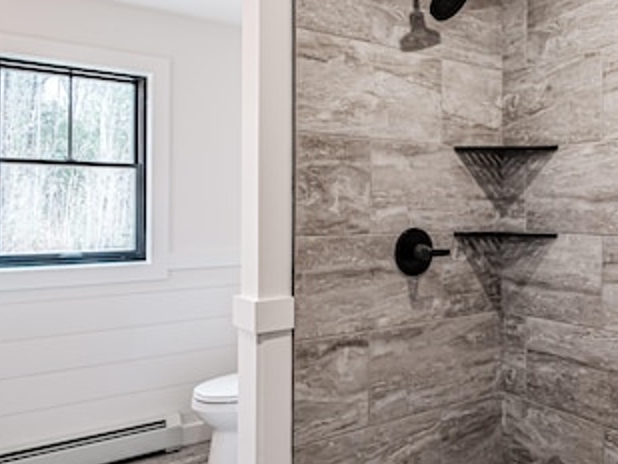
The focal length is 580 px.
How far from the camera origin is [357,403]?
6.28ft

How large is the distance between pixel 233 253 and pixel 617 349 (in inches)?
95.2

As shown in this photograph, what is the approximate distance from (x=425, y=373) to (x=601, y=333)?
615 millimetres

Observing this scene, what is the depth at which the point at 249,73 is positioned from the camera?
181 cm

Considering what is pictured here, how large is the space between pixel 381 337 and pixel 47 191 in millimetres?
2184

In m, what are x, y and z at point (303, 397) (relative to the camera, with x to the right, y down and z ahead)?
(-0.01, 0.51, 1.83)

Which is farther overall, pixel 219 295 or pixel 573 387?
pixel 219 295

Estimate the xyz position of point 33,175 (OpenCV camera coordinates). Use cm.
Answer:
(-142, -30, 328)

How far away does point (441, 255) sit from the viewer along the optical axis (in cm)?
202

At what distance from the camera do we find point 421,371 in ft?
6.67

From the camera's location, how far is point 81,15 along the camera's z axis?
325cm

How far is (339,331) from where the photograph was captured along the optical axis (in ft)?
6.19

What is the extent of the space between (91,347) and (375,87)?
2233 millimetres

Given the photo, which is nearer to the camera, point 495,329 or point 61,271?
point 495,329

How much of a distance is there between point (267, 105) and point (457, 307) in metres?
1.00

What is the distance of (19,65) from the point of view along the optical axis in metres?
3.20

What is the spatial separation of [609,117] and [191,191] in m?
2.44

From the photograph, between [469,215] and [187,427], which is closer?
[469,215]

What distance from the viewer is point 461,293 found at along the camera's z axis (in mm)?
2113

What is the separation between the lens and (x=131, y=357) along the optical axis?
11.2 ft

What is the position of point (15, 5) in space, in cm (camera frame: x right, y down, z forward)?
(-144, -113, 311)
